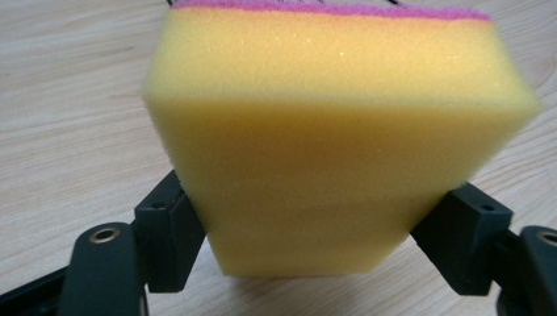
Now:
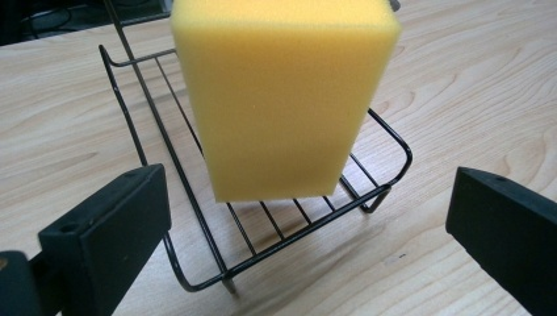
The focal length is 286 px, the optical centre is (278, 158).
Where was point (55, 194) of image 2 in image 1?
[97, 72]
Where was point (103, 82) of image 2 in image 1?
out of view
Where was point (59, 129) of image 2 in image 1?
[101, 29]
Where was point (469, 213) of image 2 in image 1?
on the gripper
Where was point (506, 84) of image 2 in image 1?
[520, 17]
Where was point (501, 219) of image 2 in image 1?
on the gripper
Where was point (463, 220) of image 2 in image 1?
on the gripper
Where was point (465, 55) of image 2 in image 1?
out of view
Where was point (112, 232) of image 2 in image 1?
on the gripper
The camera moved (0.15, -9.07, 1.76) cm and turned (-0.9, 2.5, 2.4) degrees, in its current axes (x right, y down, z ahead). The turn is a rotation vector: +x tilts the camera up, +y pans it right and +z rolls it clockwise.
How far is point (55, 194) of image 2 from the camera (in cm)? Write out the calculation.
Match in image 1: (97, 72)
Lens distortion: small
With the camera's turn undone = (97, 72) rotated by (0.9, -2.5, -2.4) degrees = (74, 73)
Shift in y = 73 − 194 = -121 px
Pixels from centre = 73 − 158 = -85 px
Depth = (focal length × move down − pixels from centre × move ahead) ÷ shift = (286 × (-9.07) − (-85) × 1.76) ÷ (-121) = (-2594.02 − (-149.6)) ÷ (-121) = -2444.42 ÷ (-121) = 20.2 cm
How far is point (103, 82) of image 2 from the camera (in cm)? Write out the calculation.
Match in image 1: out of view, so can't triangulate
Estimated depth ≈ 26.7 cm
